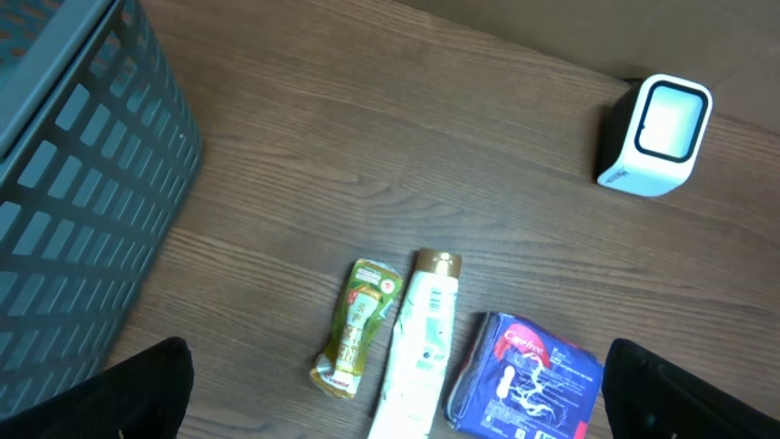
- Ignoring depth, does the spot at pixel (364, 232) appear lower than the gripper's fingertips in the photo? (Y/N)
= N
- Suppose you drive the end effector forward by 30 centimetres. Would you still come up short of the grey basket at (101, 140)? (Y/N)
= N
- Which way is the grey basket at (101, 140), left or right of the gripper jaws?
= left
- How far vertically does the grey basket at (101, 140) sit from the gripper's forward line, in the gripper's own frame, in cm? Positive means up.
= 0.7
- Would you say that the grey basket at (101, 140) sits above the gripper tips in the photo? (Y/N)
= Y
